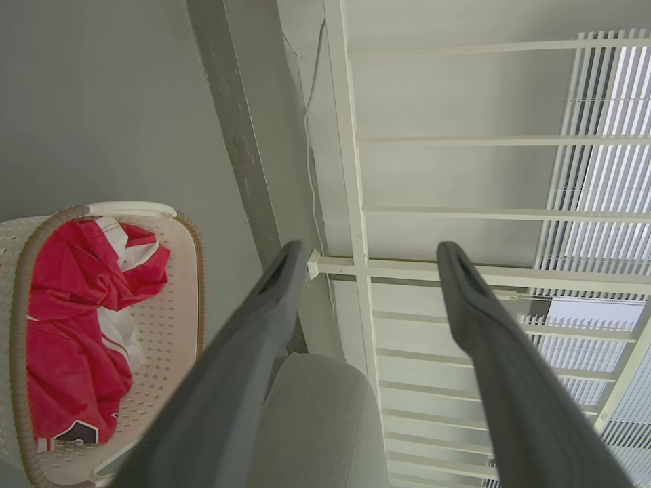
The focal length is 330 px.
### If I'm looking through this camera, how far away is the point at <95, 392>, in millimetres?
433 millimetres.

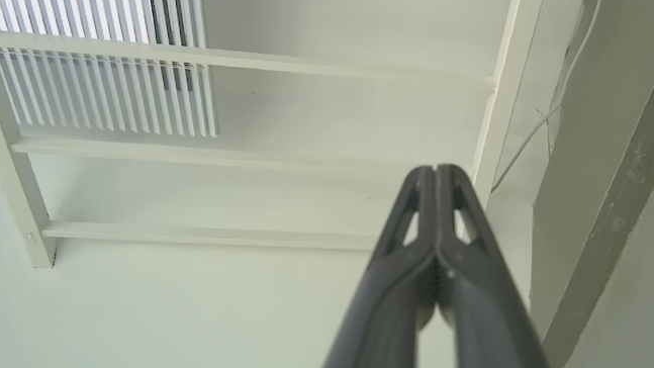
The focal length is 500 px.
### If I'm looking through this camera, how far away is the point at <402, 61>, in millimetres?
1033 millimetres.

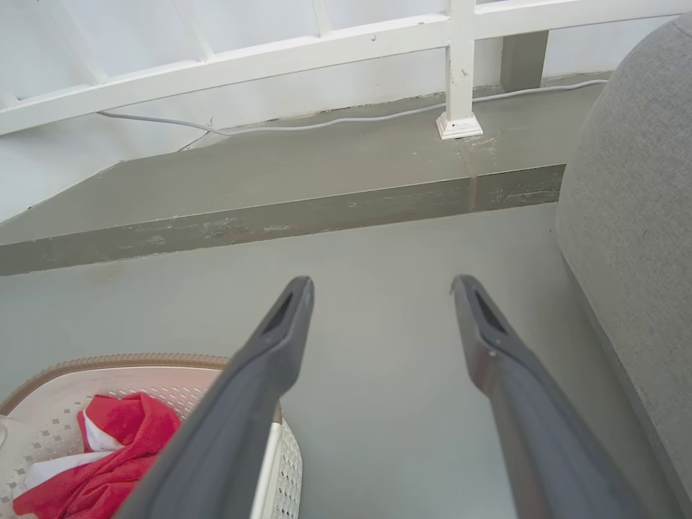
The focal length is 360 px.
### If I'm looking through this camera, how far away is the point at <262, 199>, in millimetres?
603 millimetres.

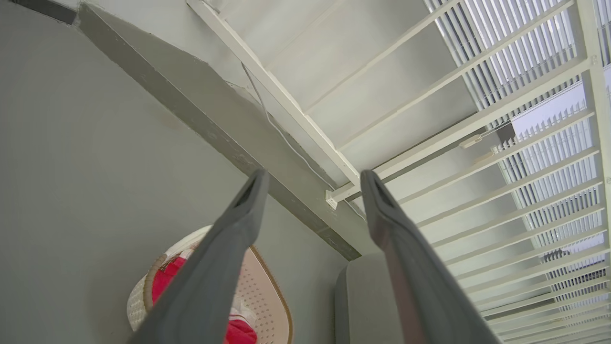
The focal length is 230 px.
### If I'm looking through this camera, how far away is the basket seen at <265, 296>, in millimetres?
503 millimetres.

